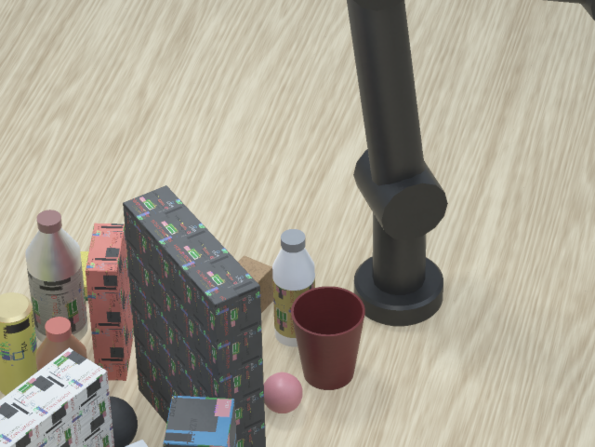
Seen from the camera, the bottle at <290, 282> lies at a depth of 2.8 meters.
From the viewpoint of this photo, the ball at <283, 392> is 2.7 meters away.
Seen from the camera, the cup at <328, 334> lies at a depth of 2.7 meters.
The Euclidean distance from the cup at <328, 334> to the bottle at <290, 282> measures 0.1 meters.
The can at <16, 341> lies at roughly 2.7 meters from the camera.
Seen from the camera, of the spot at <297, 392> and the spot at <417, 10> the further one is the spot at <417, 10>.
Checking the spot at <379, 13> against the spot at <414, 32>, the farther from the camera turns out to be the spot at <414, 32>.
